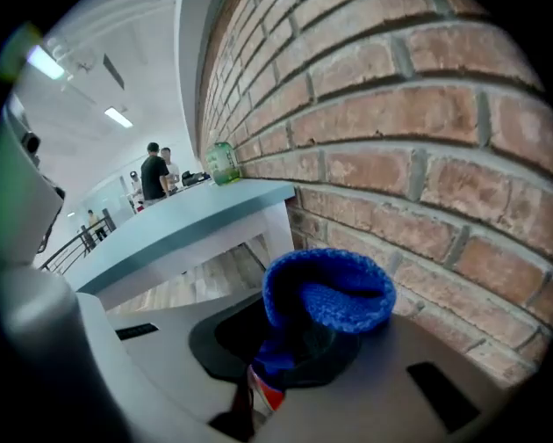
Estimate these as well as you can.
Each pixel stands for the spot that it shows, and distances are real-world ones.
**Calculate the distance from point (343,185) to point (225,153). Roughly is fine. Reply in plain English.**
Best guess: 42 centimeters.

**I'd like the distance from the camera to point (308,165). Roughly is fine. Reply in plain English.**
It's roughly 20 centimeters from the lens.

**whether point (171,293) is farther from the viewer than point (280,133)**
yes

